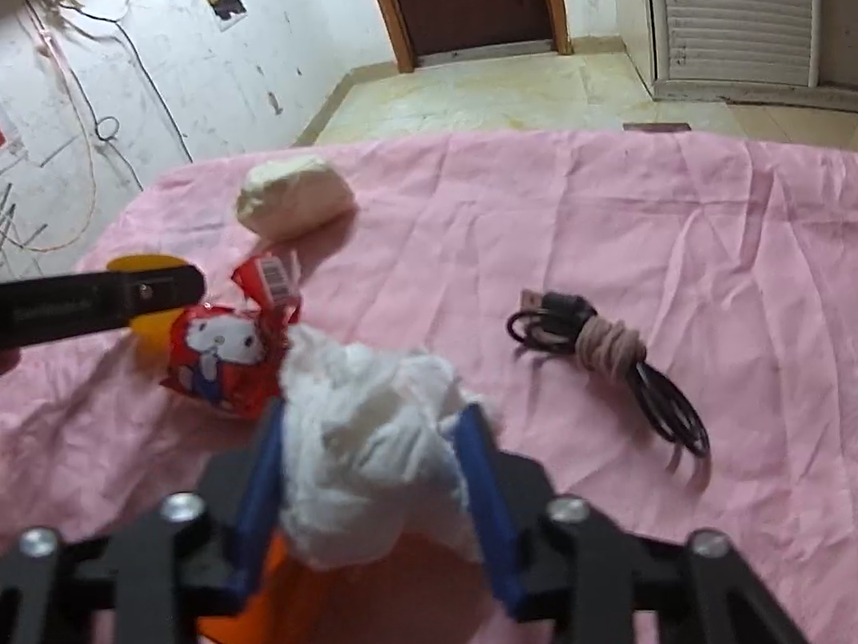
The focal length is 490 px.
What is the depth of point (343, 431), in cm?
10.2
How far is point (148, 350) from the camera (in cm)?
21.8
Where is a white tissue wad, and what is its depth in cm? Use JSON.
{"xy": [371, 466], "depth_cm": 9.9}
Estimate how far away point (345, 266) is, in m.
0.216
